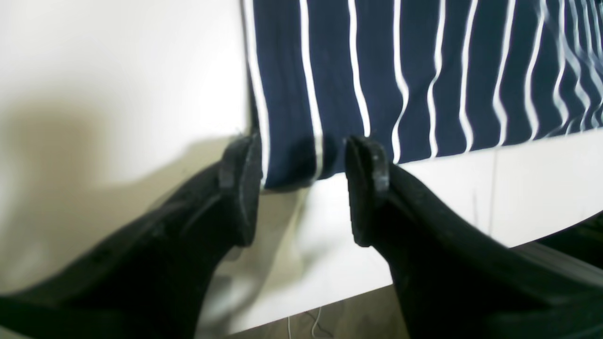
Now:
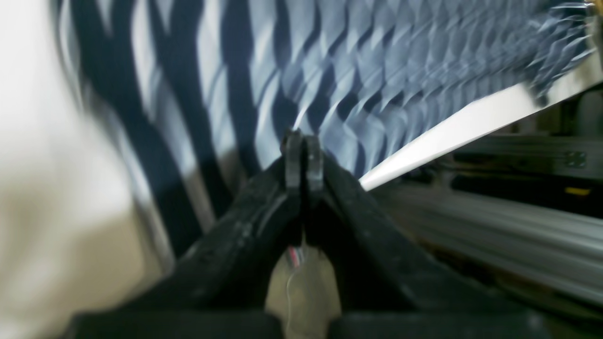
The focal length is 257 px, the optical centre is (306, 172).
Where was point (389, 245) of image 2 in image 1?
on the gripper
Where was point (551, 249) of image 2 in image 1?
out of view
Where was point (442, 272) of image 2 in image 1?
on the gripper
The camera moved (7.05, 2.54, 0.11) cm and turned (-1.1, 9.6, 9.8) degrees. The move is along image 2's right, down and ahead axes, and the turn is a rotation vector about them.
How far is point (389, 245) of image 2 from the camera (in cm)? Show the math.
Match in image 1: it moves with the camera, so can't triangulate
Depth by eye ≈ 6.3 cm
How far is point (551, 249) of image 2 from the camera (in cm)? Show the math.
Match in image 1: out of view, so can't triangulate
Depth by eye ≈ 26.4 cm
